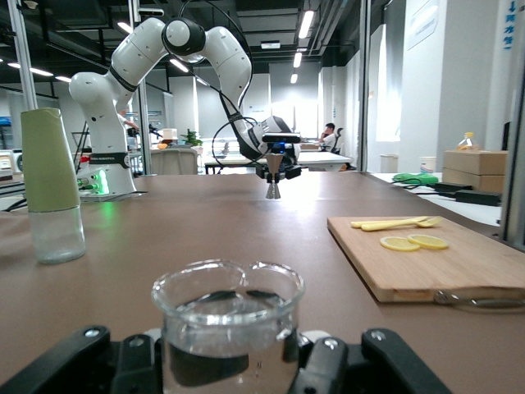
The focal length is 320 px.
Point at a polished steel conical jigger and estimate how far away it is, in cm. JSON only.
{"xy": [274, 159], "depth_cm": 85.2}
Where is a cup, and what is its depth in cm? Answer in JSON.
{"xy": [219, 340], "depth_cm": 9.9}
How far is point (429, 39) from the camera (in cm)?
293.9
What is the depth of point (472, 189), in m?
1.01
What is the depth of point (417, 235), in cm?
51.6
